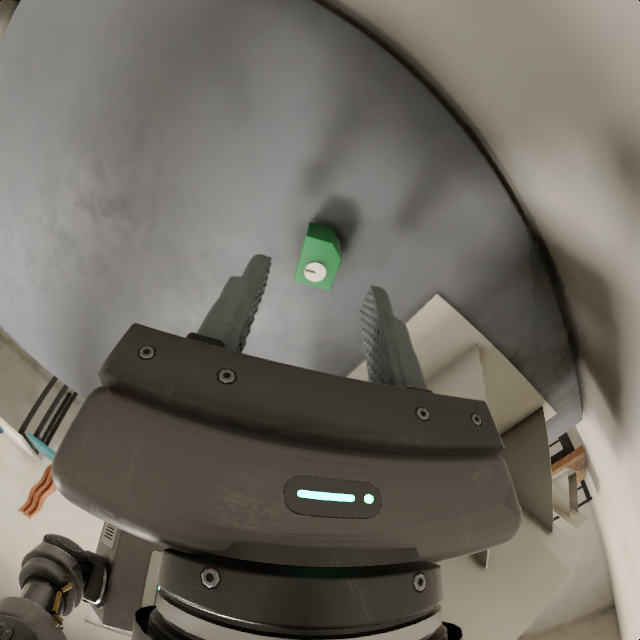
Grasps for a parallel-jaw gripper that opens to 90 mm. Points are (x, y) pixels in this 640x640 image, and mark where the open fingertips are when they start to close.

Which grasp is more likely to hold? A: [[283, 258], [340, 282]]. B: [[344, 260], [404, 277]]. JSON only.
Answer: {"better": "A", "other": "finger_hits_object"}

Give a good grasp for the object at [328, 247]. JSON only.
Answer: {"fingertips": [[287, 240], [351, 260]]}

